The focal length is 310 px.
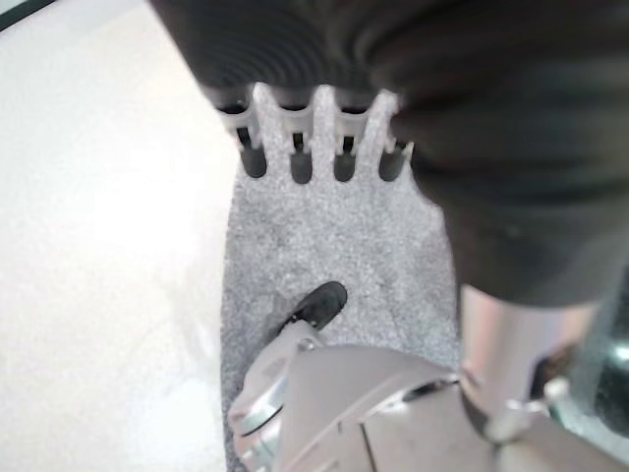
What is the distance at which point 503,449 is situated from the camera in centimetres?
9.3

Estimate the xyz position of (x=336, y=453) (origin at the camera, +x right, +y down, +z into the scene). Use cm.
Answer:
(0.6, 7.8, 11.9)

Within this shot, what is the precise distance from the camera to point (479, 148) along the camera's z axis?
43 millimetres

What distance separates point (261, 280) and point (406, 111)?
611 millimetres

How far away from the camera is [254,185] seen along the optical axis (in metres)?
0.693

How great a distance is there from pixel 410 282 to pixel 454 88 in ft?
2.074

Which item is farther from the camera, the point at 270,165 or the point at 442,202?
the point at 270,165

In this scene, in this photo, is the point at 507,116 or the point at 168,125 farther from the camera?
the point at 168,125

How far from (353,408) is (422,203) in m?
0.613

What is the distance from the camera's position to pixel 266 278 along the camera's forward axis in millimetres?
646

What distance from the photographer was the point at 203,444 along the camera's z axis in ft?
1.904

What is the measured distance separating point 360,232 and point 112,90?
0.697 metres

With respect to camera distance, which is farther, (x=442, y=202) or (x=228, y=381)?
(x=228, y=381)

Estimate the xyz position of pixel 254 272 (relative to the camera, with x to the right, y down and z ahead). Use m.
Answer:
(-0.145, 0.043, 0.648)

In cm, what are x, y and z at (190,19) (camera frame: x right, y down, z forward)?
(-2.7, -4.7, 6.2)

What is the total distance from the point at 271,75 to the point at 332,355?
0.177 meters

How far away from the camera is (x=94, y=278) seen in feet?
2.113

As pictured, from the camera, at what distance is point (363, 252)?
66.0cm

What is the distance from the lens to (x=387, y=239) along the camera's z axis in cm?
66.6

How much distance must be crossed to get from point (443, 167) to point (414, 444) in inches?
3.84

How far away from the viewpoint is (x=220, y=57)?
0.072m
